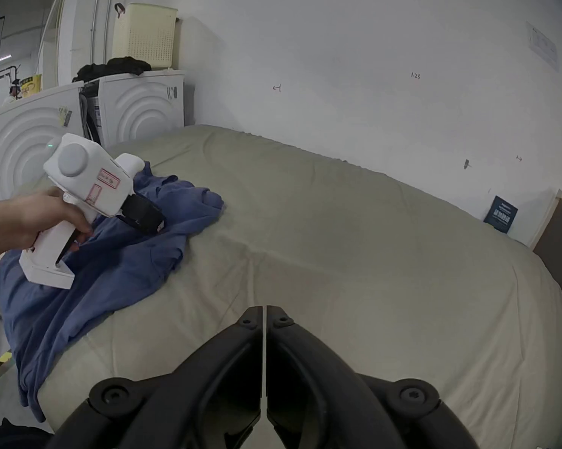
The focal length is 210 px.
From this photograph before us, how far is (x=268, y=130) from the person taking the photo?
1.099 metres

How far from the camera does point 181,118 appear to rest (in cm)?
115.7

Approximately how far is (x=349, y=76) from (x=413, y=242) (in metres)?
0.777

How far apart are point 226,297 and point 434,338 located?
326 millimetres

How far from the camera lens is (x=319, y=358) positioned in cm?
6.6

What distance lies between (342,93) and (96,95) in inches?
45.91

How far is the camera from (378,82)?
74.0 centimetres

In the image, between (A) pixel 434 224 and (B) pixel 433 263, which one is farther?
(A) pixel 434 224

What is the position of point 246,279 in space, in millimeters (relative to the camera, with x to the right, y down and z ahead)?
(-50, 81, 308)

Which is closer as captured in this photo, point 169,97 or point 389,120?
point 389,120

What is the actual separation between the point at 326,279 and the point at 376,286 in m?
0.090

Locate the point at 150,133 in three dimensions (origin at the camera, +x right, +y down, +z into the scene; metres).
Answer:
(-0.733, -0.515, 0.994)

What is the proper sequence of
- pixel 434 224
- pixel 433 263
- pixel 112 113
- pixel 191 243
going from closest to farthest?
pixel 191 243 < pixel 433 263 < pixel 434 224 < pixel 112 113

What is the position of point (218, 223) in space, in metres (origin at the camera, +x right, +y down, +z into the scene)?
(-0.120, -0.002, 0.401)

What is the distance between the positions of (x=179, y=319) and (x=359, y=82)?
1.042m

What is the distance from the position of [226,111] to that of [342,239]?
44.18 inches

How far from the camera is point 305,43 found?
778 mm

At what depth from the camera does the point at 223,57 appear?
0.982 metres

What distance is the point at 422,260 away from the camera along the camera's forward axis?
15.74 inches

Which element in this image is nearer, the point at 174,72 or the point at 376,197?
the point at 376,197

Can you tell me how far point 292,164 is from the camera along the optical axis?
0.738m

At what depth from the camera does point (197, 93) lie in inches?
46.60

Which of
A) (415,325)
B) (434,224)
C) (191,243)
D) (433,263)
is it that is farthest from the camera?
(434,224)
